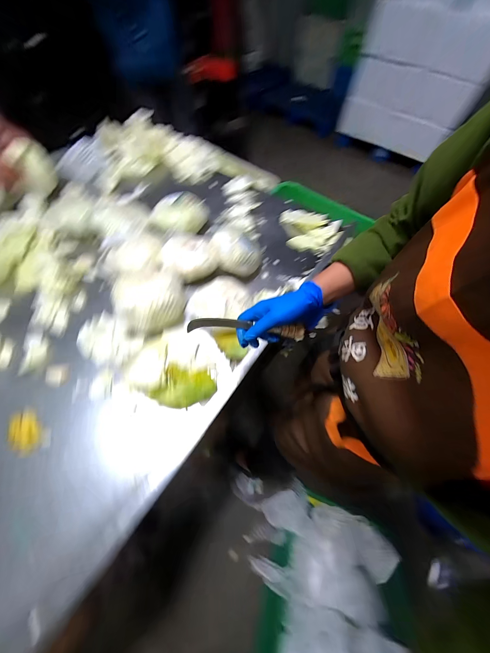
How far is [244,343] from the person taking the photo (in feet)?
1.404

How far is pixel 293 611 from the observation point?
76.0cm

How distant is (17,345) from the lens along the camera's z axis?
600mm

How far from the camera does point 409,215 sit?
1.154ft

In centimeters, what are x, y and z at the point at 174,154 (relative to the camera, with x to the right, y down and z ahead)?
(-28.7, -69.8, 99.5)

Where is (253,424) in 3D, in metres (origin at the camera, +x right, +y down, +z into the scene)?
(0.041, 0.485, 1.212)

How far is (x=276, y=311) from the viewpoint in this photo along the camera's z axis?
0.396 m

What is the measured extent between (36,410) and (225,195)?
87.8 cm

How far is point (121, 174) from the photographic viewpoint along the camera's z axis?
3.026ft

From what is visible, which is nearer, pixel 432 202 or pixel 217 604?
pixel 432 202

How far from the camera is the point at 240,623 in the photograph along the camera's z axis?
81.4 cm

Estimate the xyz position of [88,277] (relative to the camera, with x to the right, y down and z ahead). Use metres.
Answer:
(-0.456, -0.142, 0.714)

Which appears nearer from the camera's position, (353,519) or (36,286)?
(36,286)

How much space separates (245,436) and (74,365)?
34.10 inches

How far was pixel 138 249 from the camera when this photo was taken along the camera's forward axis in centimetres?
70.9

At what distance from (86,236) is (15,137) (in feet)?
1.305

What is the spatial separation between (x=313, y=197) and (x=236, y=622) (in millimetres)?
1765

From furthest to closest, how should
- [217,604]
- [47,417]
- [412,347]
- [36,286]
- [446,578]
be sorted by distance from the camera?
[446,578]
[217,604]
[36,286]
[47,417]
[412,347]

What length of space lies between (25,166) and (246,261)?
0.766 m

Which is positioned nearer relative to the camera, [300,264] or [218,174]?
[300,264]

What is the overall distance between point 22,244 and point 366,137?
104.67 inches

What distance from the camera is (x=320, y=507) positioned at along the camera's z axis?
979mm

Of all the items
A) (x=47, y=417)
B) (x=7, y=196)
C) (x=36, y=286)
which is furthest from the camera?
(x=7, y=196)
